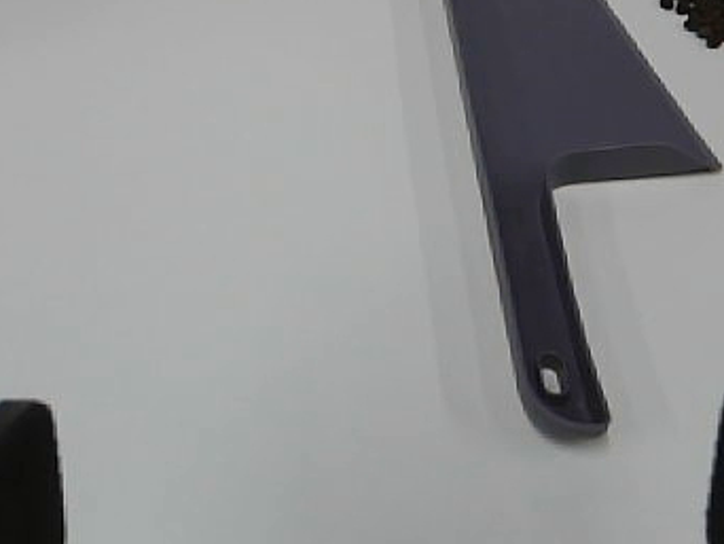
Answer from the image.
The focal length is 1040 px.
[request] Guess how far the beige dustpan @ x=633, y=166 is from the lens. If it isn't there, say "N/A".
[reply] N/A
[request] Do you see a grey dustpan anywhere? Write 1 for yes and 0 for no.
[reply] 1
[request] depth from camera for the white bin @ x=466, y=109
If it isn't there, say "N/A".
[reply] N/A
